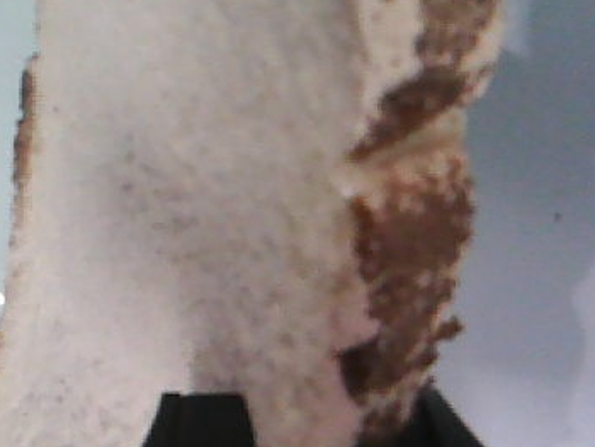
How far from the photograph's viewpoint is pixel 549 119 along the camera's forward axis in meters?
0.130

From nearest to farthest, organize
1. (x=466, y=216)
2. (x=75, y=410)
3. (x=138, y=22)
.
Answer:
(x=466, y=216)
(x=138, y=22)
(x=75, y=410)

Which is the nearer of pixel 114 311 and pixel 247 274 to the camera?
pixel 247 274

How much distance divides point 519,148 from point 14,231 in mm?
95

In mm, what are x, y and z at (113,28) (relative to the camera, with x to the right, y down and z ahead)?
(-27, -29, 124)

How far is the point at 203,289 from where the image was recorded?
11.8 cm

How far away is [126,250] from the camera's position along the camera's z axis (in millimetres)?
130

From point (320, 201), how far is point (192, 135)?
0.026 metres

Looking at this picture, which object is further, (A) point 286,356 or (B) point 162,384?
(B) point 162,384

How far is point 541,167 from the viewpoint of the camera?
13.1 centimetres

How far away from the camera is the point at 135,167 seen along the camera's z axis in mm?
124

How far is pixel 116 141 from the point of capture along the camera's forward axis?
0.128m

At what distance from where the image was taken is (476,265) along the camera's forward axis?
0.459 feet

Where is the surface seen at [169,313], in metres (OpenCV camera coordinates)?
(-0.019, 0.013, 0.122)

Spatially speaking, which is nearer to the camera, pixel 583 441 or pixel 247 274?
pixel 247 274

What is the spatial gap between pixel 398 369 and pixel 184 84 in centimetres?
5.0

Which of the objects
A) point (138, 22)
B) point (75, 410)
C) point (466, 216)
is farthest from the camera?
point (75, 410)

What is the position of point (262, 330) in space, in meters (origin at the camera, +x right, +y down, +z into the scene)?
(-0.004, 0.014, 0.106)

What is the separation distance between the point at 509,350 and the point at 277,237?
53 mm

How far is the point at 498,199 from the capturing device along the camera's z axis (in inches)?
5.35

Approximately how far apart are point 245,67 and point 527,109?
4.9 cm

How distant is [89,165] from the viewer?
13.6 centimetres

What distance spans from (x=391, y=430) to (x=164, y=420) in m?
0.028
